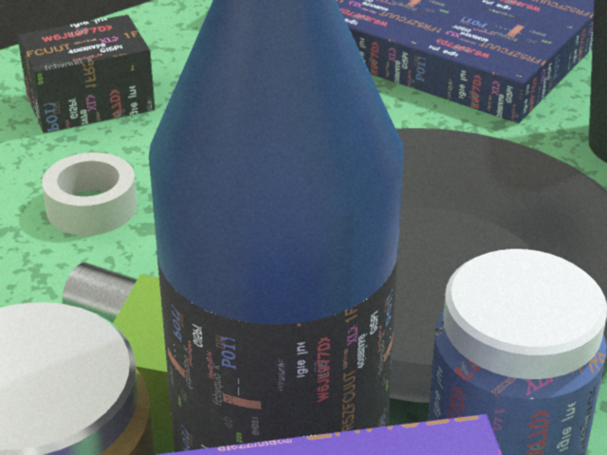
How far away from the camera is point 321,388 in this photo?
15.41 inches

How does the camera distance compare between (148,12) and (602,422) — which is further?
(148,12)

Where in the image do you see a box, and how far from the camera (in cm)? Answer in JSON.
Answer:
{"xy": [86, 73], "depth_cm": 71.1}

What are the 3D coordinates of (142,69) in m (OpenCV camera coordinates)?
(-0.091, -0.090, 0.723)

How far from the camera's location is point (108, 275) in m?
0.58

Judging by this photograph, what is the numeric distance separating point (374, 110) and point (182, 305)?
0.08 metres

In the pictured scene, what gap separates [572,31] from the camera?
2.495ft

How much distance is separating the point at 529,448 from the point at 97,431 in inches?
5.88

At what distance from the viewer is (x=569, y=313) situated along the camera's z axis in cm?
43.2

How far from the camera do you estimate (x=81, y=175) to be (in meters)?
0.67

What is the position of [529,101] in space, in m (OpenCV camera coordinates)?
(0.130, -0.072, 0.733)

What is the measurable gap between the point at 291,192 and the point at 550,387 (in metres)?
0.14

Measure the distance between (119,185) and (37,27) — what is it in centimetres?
38.2

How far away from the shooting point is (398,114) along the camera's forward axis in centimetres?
74.0

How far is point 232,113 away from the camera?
13.56 inches

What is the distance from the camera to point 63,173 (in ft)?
2.17

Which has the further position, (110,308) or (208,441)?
(110,308)

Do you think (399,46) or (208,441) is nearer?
(208,441)
